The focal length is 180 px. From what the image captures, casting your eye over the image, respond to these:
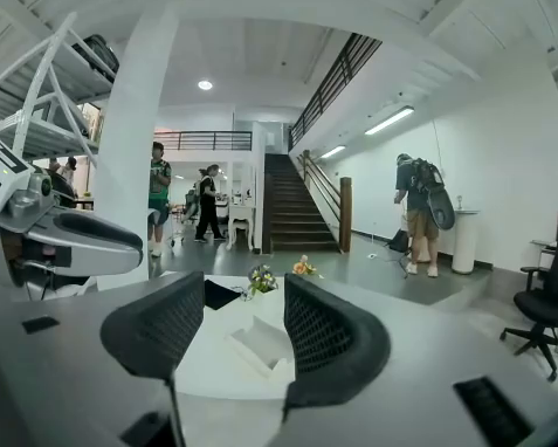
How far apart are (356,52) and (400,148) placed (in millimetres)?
1867

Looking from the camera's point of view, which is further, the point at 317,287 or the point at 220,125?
the point at 220,125

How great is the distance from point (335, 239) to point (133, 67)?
3.620m

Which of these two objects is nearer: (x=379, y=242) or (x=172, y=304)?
(x=172, y=304)

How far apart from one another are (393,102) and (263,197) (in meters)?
2.829

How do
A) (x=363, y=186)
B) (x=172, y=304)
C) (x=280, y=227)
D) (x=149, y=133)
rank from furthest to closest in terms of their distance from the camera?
(x=363, y=186) → (x=280, y=227) → (x=149, y=133) → (x=172, y=304)

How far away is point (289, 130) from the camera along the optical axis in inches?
246.82

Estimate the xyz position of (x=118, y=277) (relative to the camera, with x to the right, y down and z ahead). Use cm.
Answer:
(-87.2, 35.3, 75.5)

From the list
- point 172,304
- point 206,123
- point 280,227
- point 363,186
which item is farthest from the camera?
point 206,123

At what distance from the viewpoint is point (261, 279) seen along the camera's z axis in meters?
0.614

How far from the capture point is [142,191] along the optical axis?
861 mm

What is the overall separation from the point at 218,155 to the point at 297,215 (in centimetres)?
396.3

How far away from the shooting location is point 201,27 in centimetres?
223.3

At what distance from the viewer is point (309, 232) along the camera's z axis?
344.7 centimetres

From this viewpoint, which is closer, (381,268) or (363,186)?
(381,268)

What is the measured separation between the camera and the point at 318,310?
75 mm

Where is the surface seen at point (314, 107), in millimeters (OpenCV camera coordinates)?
(1055, -3057, 4159)

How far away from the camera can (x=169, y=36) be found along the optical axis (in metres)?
0.704

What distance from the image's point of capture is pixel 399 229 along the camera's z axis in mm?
3034

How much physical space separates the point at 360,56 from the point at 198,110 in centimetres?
570.5

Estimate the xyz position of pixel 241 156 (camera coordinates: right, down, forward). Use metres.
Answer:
(-1.297, -2.386, 5.884)

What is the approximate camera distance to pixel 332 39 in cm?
246.4

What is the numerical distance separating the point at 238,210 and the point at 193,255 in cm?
106.4
